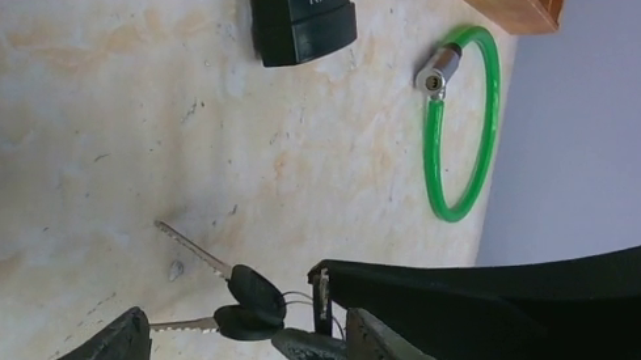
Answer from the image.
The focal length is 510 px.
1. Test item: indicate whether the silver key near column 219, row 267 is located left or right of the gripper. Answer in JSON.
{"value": "left"}
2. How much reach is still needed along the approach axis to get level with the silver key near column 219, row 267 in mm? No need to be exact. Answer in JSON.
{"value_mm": 60}
